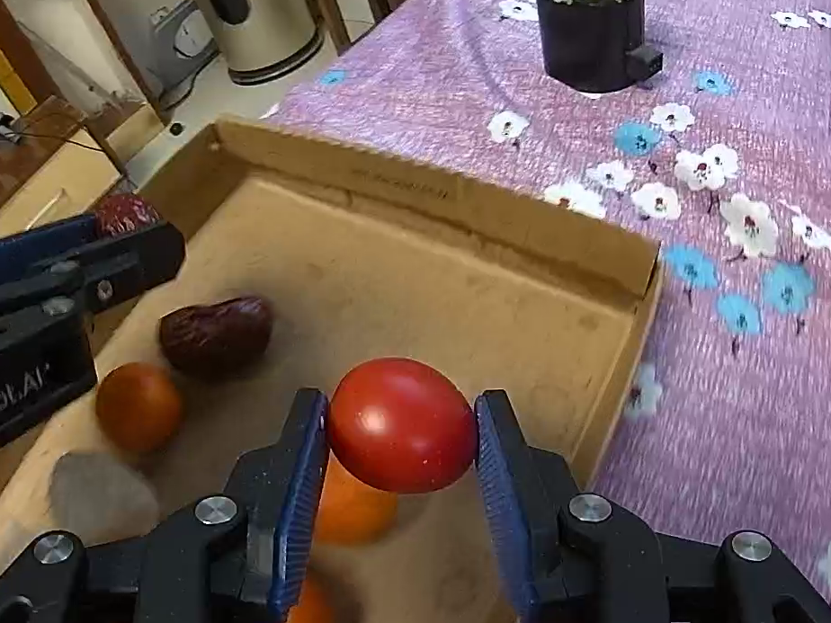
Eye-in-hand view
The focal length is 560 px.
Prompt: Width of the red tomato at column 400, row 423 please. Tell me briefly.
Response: Looks like 3.0 cm.

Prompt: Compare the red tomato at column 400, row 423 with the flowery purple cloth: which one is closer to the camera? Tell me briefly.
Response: I'd say the red tomato.

